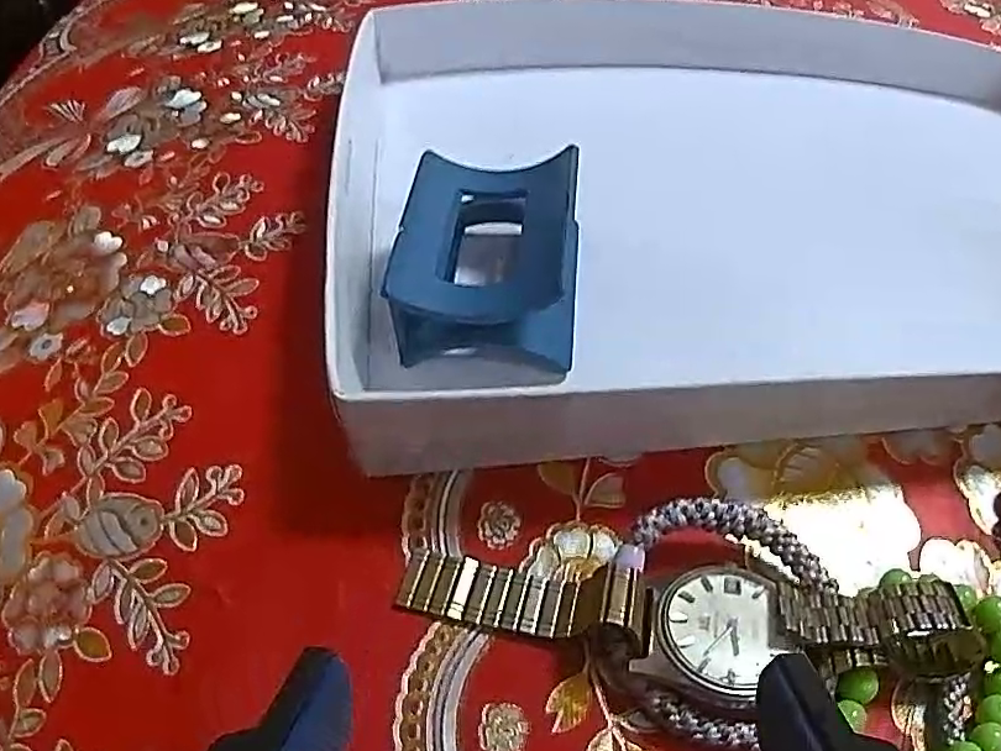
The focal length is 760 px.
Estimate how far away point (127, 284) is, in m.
0.221
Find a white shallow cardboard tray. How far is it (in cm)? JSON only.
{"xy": [818, 209], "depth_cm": 24.9}
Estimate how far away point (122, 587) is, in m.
0.168
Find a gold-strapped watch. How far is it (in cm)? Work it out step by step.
Location: (701, 633)
Edge pixels: (652, 714), (737, 503)
Size in the image = √((737 - 652)² + (714 - 503)²) = 227 px
Actual size ≈ 5.1 cm
Distance = focal length · actual size / size in the image = 760 · 5.1 / 227 = 17.1 cm
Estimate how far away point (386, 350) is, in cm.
20.6
